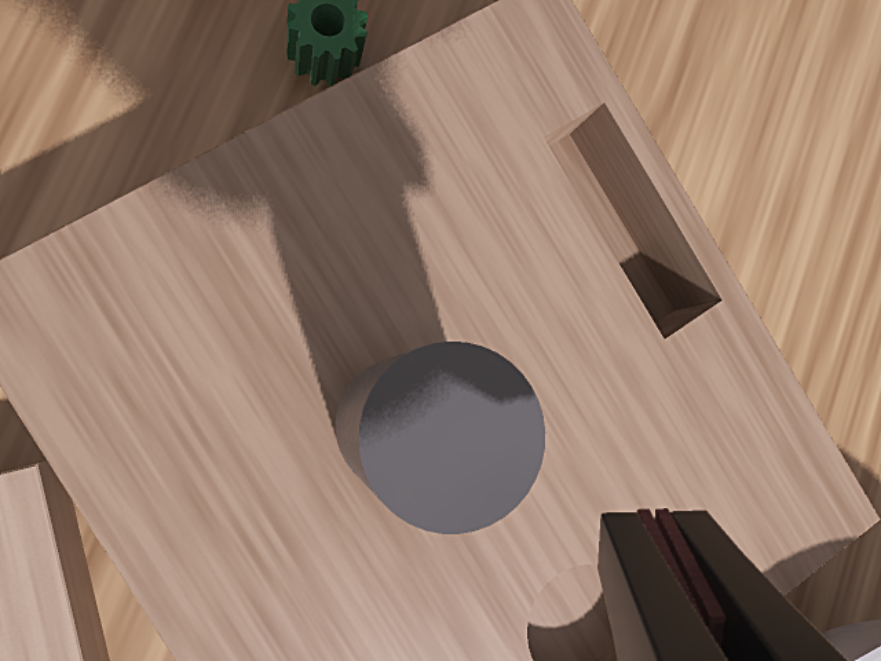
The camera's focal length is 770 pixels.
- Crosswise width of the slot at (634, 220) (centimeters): 2.1
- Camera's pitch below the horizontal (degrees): 77
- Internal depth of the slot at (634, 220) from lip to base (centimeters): 2.7
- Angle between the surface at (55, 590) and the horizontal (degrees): 1
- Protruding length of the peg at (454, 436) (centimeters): 6.0
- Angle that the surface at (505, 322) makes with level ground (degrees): 0
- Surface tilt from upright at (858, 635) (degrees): 9
